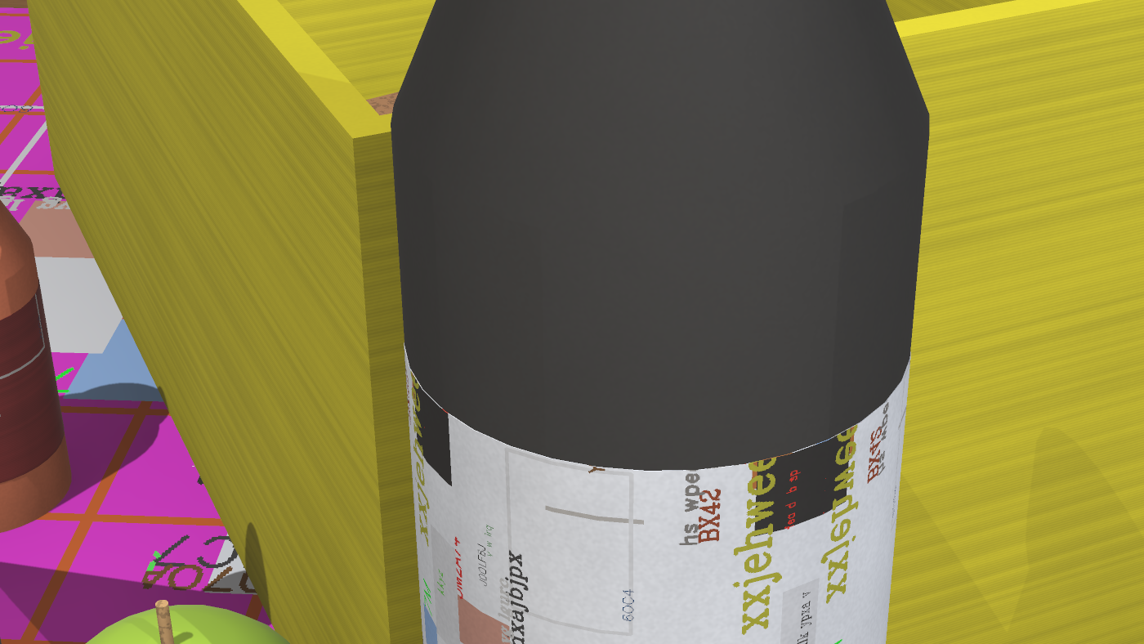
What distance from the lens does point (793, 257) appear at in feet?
0.808

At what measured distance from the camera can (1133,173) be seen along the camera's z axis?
0.378 meters

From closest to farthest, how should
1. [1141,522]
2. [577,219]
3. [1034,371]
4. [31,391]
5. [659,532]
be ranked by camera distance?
[577,219], [659,532], [1034,371], [1141,522], [31,391]

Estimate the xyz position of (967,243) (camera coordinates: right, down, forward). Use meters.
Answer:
(0.076, -0.015, 0.369)

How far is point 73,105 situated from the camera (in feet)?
1.982

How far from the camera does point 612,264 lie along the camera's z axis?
0.244 meters

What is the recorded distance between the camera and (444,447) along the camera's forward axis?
27.5 cm

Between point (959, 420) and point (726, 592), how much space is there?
13.4cm

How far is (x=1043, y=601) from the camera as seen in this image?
16.80 inches

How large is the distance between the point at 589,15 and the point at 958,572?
210mm

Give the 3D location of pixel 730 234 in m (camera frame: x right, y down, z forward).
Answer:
(0.020, -0.011, 0.242)

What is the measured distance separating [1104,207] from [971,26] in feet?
0.185

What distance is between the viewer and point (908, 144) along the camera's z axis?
0.257 m

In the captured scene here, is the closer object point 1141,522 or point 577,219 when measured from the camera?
point 577,219

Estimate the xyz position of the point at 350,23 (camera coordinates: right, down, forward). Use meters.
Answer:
(-0.081, -0.109, 0.705)

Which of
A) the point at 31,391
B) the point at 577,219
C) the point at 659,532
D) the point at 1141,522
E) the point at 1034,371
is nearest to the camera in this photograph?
the point at 577,219

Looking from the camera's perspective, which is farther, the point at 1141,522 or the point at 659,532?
the point at 1141,522

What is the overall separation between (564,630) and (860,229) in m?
0.072

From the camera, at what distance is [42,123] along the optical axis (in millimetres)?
734

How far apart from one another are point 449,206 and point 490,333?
0.059 ft

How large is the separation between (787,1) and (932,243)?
13.3cm

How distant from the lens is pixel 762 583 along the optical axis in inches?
10.66
